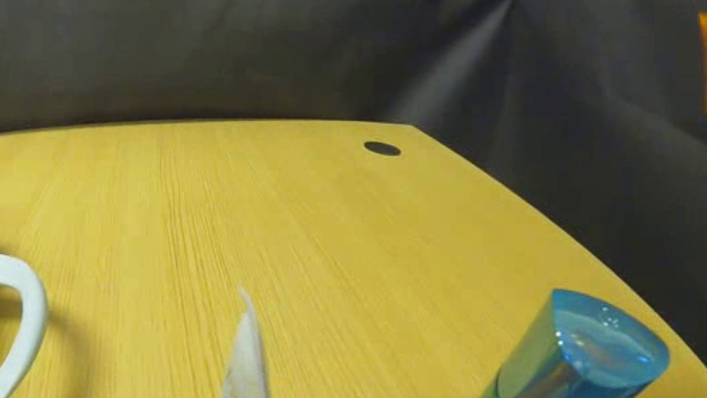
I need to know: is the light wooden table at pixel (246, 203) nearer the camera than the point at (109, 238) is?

Nope.

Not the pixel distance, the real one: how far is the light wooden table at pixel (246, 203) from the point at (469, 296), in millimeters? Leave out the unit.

210

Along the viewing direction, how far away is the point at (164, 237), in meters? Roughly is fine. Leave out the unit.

0.30

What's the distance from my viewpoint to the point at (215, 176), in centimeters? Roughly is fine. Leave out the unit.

42

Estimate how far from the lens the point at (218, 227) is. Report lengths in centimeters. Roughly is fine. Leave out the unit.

33

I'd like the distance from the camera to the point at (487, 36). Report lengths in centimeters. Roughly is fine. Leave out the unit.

72

